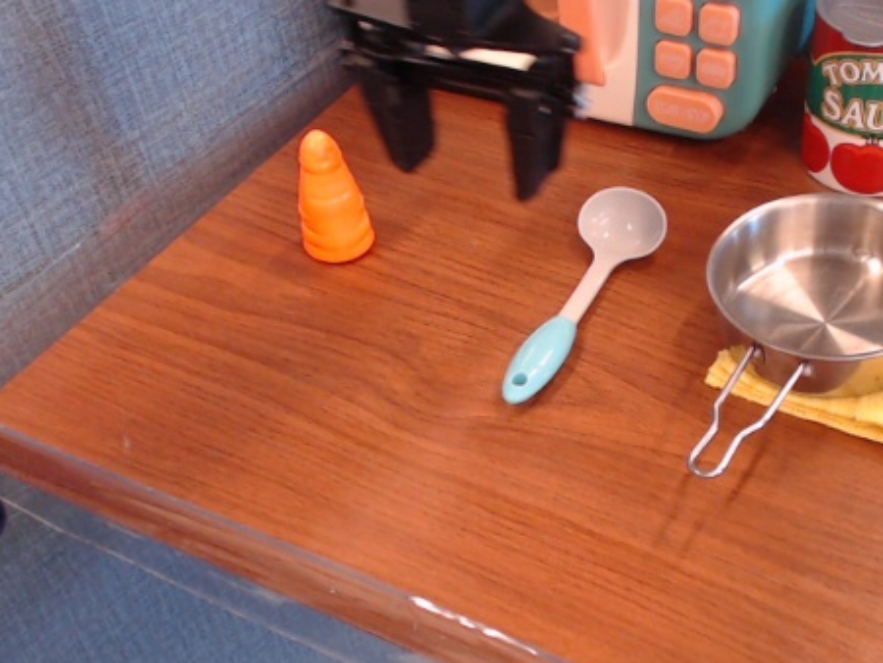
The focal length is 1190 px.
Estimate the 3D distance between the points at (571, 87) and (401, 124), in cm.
7.9
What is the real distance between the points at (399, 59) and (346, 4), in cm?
2.8
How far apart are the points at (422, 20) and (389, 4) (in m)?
0.03
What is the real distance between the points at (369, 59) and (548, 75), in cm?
7.3
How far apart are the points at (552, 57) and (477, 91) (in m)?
0.03
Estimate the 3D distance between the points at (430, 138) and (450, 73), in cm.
4.9
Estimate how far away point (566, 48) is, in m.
0.42
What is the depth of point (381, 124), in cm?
46.9
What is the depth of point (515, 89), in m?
0.44
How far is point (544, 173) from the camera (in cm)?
45.5
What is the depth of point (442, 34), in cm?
43.0
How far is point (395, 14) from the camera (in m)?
0.44
